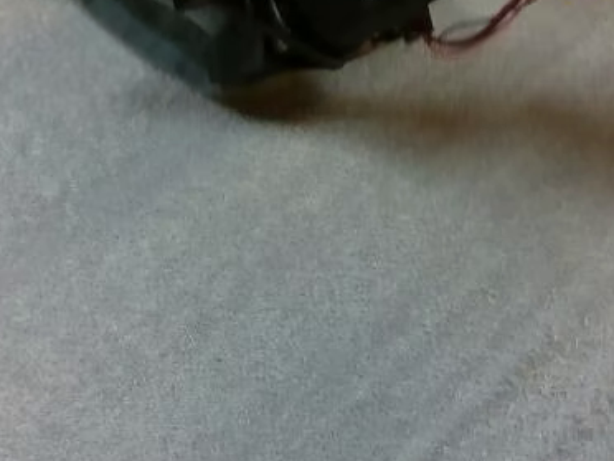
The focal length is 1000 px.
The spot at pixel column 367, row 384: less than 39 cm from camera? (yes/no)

No.

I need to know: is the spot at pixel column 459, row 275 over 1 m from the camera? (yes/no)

No.

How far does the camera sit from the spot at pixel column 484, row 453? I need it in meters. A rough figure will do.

0.47 m.

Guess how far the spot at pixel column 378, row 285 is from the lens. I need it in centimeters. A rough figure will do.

53 cm.

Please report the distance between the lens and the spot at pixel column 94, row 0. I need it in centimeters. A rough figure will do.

63 cm.

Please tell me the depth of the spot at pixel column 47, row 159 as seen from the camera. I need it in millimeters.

555 mm.

